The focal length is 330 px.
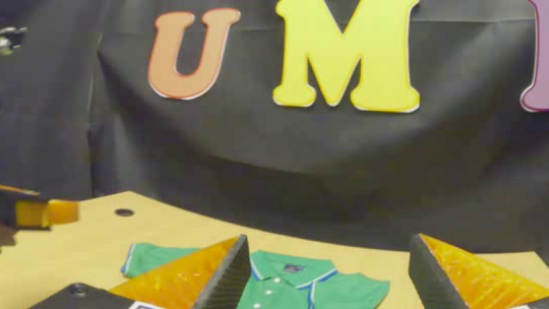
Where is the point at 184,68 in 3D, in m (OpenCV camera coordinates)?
(-0.272, -0.272, 0.897)

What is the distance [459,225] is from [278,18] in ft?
2.330

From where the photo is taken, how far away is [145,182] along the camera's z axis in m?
1.038

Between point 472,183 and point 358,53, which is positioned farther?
point 358,53

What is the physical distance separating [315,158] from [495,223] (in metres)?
0.441

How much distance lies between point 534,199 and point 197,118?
0.862 metres

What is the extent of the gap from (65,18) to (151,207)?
0.783m

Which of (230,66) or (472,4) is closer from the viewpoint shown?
(472,4)

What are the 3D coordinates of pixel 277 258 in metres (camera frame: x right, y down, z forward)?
(-0.003, 0.243, 0.636)

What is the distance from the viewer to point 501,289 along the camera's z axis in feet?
0.278

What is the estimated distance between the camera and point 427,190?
63.4 centimetres

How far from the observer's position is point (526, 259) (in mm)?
522

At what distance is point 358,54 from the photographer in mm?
646

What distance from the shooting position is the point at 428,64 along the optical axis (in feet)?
1.869

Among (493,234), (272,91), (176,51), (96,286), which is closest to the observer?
(96,286)

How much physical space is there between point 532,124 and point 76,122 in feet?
4.299

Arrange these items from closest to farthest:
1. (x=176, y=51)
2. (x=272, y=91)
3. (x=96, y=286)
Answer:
(x=96, y=286)
(x=272, y=91)
(x=176, y=51)

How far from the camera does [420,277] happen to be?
0.127m

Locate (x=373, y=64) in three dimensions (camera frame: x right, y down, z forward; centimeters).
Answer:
(20.6, -21.2, 63.2)

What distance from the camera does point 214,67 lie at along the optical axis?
853 mm

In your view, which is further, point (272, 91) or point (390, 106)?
point (272, 91)

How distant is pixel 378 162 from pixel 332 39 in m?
0.327

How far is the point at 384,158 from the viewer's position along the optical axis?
65.3 cm
